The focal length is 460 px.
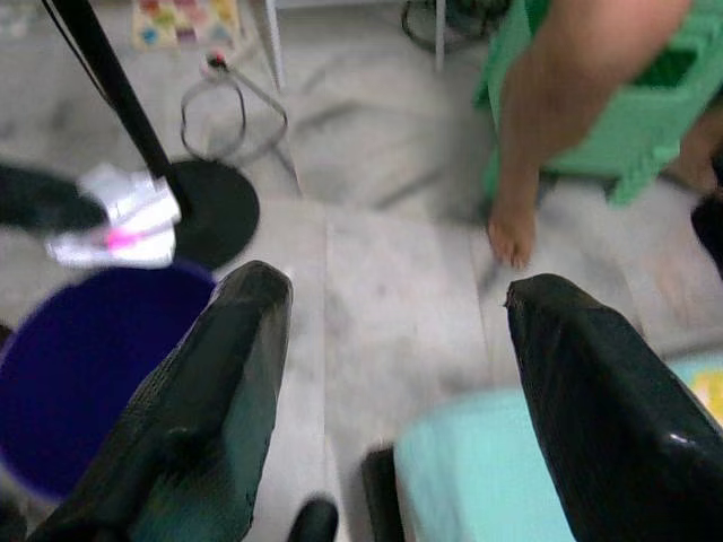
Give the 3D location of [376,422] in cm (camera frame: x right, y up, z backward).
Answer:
(3.1, -26.1, -77.7)

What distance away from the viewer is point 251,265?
0.309 ft

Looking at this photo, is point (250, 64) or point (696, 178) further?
point (250, 64)

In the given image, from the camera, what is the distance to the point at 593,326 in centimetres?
7.1

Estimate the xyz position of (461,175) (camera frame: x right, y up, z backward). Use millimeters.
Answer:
(225, 202, -1005)

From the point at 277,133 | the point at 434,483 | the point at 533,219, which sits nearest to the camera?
the point at 434,483

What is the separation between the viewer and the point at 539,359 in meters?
0.09

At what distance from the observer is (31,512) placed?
0.69 meters

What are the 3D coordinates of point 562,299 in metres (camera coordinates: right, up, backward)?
(0.036, -0.006, -0.082)

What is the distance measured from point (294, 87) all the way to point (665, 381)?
1.16 m

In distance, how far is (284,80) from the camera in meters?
1.10

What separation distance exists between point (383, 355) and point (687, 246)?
2.231ft

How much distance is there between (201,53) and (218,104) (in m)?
0.18

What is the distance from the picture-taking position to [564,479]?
77 mm

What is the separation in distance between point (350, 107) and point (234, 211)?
0.39 m

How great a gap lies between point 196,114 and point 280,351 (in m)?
1.10

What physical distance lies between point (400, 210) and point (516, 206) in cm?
23.7

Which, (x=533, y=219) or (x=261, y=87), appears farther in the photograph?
(x=261, y=87)

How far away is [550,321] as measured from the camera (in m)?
0.08

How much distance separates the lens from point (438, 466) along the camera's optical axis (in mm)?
370

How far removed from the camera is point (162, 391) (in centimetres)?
6.0

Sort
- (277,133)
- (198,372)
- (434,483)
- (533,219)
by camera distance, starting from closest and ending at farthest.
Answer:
(198,372), (434,483), (533,219), (277,133)

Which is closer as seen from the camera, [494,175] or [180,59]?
[494,175]
